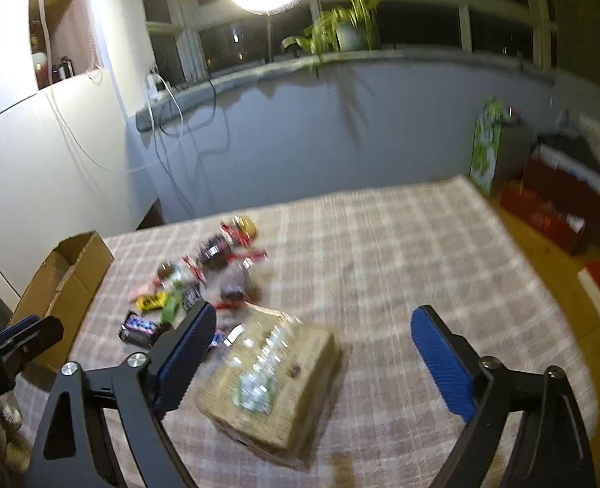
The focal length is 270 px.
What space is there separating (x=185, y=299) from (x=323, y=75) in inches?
25.84

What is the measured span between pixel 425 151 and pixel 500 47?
902 mm

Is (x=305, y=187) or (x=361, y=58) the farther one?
(x=305, y=187)

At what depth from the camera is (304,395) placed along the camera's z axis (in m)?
0.170

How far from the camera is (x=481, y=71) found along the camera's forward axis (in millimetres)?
599

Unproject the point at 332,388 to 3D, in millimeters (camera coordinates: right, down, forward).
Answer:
(26, 120, 197)

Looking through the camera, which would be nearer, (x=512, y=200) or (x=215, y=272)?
(x=215, y=272)

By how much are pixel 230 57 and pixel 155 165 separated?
2.469ft

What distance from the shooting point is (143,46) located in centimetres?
72.7

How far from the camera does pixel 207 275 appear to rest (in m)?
0.316

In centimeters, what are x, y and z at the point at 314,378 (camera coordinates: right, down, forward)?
(1.0, 10.2, 18.3)

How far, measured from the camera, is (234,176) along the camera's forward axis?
0.790 meters

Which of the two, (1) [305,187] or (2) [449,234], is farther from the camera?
(1) [305,187]

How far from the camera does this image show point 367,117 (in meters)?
0.709

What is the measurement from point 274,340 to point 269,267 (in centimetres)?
12.3

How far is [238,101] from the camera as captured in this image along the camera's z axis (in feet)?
2.132

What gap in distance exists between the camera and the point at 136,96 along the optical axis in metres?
0.756

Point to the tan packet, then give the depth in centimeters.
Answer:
[270,388], 17.3 centimeters
